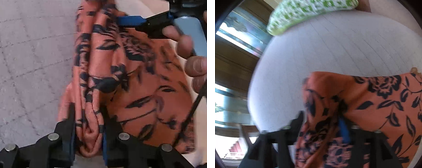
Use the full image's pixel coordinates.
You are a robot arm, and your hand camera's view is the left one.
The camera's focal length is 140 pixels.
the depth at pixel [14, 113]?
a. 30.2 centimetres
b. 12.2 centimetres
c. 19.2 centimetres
b. 12.2 centimetres
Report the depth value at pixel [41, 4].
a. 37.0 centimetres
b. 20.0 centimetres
b. 20.0 centimetres
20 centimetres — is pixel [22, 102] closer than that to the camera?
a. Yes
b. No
a. Yes
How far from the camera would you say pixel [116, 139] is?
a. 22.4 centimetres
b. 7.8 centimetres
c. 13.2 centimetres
b. 7.8 centimetres
